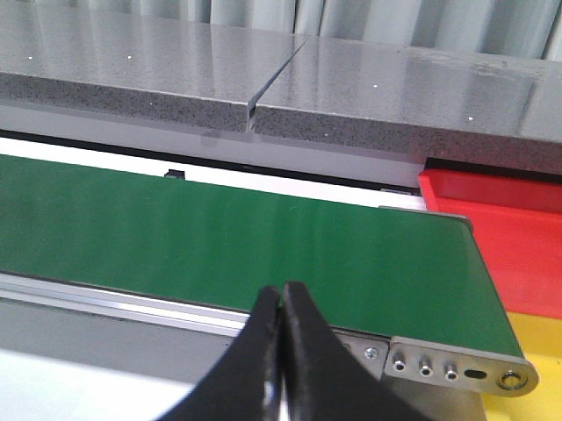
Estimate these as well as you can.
1. Estimate how far the spot at pixel (356, 160) lies from the spot at pixel (478, 180) in the physical scene. Roughly is fine.
15cm
2. Now determine: the spot at pixel (249, 98) or the spot at pixel (550, 347), which is farther from the camera?
The spot at pixel (249, 98)
3. closest to cam between the spot at pixel (478, 180) and the spot at pixel (551, 376)?
The spot at pixel (551, 376)
4. Who's farther from the camera here, the spot at pixel (166, 351) or the spot at pixel (356, 160)?
The spot at pixel (356, 160)
5. Range to the spot at pixel (511, 225)? Roughly is fine.
50cm
6. Please estimate how far the spot at pixel (249, 98) lies from the spot at pixel (551, 376). Roughly is fine.
41cm
